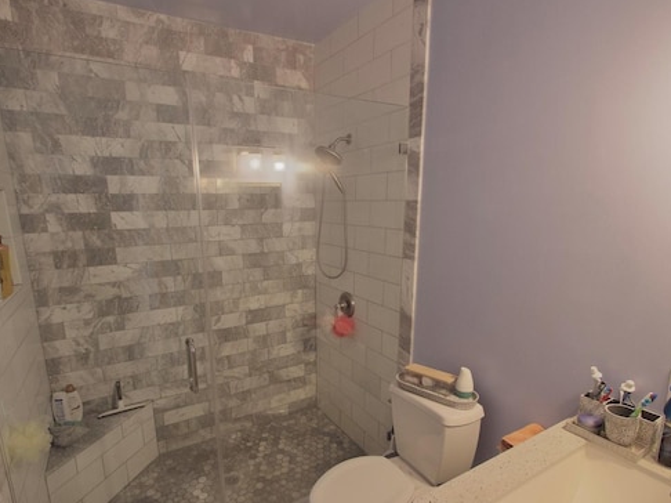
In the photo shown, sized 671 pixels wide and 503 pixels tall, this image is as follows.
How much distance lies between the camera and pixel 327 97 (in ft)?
7.59

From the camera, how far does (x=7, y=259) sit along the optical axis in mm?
1554

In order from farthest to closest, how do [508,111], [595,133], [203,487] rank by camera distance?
1. [203,487]
2. [508,111]
3. [595,133]

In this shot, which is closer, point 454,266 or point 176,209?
point 454,266

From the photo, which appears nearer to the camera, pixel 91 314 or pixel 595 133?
pixel 595 133

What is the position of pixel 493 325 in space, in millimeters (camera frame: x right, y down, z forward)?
(659, 316, 1530)

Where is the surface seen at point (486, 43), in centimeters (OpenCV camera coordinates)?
(58, -79, 151)

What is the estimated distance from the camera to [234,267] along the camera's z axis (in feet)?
7.61

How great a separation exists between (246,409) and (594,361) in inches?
77.7

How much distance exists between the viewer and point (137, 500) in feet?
6.06

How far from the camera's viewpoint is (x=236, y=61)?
233cm

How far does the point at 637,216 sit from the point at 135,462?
260 centimetres

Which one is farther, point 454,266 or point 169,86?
point 169,86

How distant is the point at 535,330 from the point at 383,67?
1.48 metres

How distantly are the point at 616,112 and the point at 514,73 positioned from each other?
1.30 ft

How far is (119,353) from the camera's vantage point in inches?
81.9

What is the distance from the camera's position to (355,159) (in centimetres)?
221

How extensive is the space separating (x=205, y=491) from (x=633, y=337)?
211cm

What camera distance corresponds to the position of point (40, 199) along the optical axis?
185 centimetres

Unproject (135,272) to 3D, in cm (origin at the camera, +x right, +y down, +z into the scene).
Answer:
(-116, 13, 210)

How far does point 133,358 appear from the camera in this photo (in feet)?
6.94

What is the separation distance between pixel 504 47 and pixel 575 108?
0.38 m

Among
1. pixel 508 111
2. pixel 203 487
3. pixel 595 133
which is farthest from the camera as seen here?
pixel 203 487
